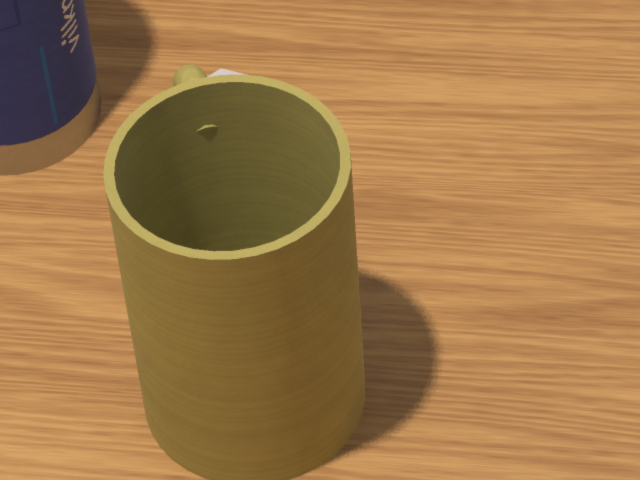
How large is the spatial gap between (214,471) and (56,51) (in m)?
0.154

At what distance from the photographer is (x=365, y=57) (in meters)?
0.878

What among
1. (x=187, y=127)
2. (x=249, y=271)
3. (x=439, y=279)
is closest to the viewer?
(x=249, y=271)

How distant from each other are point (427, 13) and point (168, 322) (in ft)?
0.731

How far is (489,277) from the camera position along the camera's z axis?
2.661 ft

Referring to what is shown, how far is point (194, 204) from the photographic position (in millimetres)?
759

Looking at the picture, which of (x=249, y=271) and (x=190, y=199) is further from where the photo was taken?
(x=190, y=199)

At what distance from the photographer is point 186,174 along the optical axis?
2.454ft

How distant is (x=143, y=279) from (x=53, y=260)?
0.128m

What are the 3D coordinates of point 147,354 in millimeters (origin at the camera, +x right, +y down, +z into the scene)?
(-51, 34, 736)

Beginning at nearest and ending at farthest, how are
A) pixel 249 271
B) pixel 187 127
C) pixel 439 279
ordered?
pixel 249 271 → pixel 187 127 → pixel 439 279

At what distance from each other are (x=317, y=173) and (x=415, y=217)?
0.322 feet

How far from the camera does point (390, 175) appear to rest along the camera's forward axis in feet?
2.761

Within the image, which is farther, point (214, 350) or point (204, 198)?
point (204, 198)

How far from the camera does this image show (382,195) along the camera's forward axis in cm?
83.6

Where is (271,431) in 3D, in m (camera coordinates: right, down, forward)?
(-0.014, 0.057, 0.743)

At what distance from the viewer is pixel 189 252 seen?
26.88 inches

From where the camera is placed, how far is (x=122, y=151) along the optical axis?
713 millimetres

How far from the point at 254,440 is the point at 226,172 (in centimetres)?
8.1

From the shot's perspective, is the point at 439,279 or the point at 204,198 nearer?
the point at 204,198

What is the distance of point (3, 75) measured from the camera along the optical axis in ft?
2.670

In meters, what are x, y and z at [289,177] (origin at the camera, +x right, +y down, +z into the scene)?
(-0.009, -0.019, 0.750)

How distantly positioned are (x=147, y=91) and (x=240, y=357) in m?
0.184
